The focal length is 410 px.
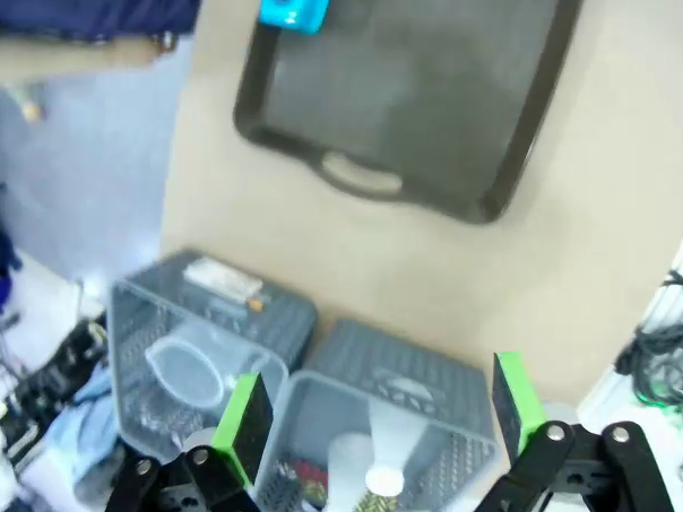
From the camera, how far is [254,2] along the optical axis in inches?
14.59

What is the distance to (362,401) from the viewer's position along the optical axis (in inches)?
20.54

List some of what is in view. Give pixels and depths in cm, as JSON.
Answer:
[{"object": "white flask", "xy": [378, 466], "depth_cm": 39.1}, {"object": "blue rack", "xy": [297, 2], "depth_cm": 30.8}, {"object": "dark tray", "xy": [430, 93], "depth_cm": 36.4}, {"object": "grey basket", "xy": [417, 371], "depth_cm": 42.8}]

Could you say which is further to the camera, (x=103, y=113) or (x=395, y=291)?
(x=103, y=113)

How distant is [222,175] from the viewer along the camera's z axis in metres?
0.458

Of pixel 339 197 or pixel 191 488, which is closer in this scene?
pixel 191 488

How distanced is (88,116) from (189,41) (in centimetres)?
64.4

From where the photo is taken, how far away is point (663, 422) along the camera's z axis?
19.42 inches

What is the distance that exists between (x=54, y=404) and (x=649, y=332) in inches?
54.37

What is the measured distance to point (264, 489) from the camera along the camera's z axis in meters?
0.524

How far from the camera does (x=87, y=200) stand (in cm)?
171.5

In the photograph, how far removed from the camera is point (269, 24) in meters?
0.358

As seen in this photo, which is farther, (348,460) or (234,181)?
(348,460)

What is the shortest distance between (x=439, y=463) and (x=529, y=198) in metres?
0.360

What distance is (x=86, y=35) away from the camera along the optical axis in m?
0.410

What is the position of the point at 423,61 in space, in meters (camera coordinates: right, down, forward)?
(0.077, -0.184, 0.354)

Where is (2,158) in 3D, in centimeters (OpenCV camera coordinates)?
(-202.2, -58.5, 180.2)

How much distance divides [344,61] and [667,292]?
0.569m
